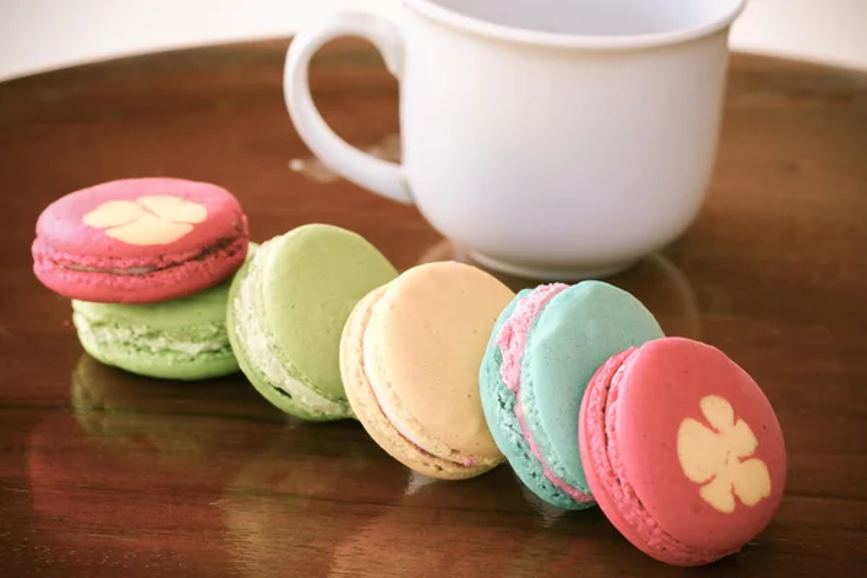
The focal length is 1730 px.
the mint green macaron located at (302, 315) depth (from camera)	14.8 in
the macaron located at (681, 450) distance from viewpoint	13.1 in
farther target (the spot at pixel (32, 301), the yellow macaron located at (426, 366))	the spot at pixel (32, 301)
